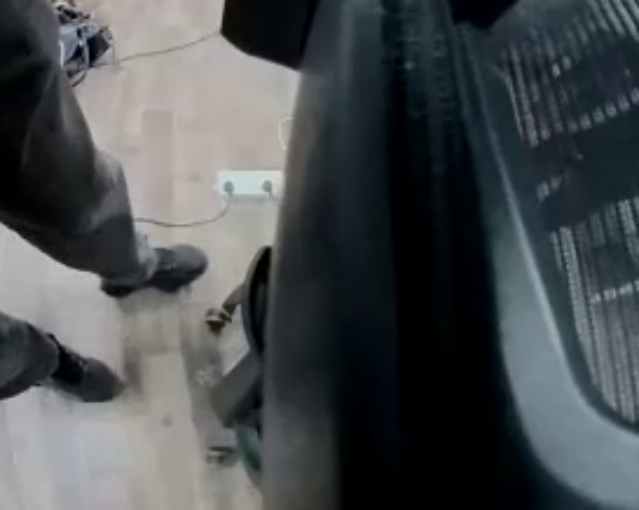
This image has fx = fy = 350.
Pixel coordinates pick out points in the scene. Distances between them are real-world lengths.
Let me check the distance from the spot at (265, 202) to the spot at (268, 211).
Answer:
Approx. 0.04 meters
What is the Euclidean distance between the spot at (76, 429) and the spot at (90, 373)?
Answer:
Approx. 0.17 meters
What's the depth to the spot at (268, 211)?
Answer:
Approx. 1.26 meters
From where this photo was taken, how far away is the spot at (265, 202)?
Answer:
Approx. 1.27 meters
